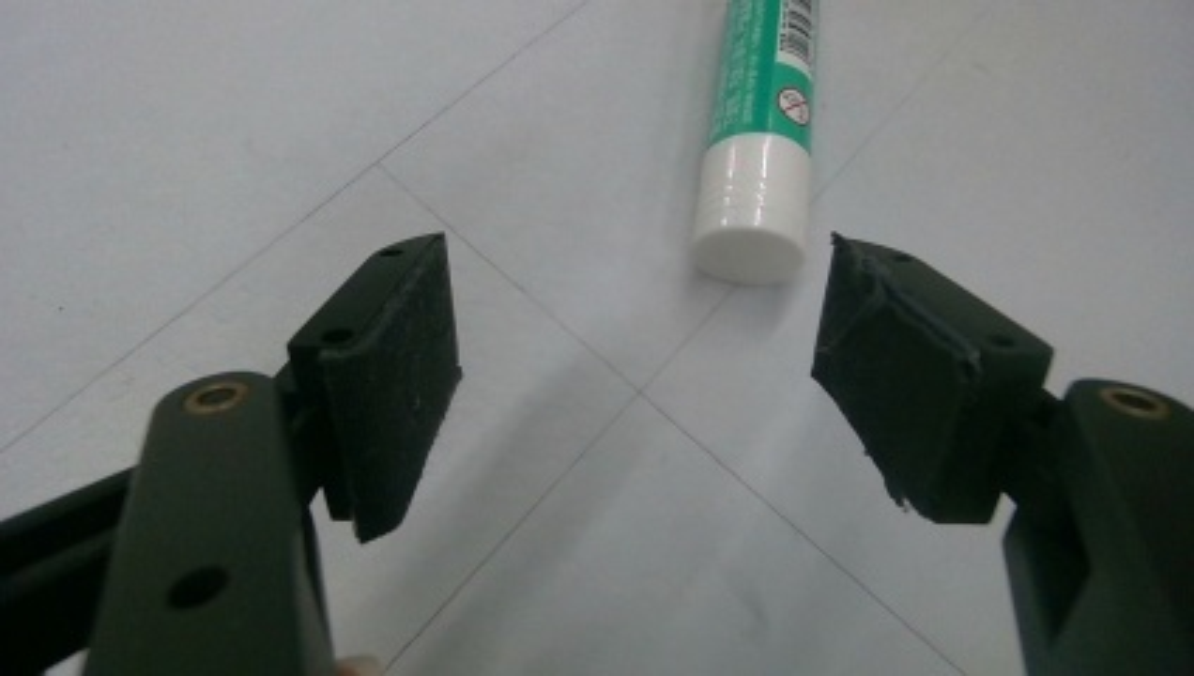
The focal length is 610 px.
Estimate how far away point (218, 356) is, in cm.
14.2
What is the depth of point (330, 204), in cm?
15.7
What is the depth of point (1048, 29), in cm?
18.5
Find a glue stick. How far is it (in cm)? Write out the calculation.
Location: (753, 204)
Edges: (709, 135), (810, 145)
Span in pixels = √((810 − 709)² + (145 − 135)²) = 101 px
Real span ≈ 2.3 cm
Depth = focal length × real span / span in pixels = 610 × 2.3 / 101 = 13.9 cm
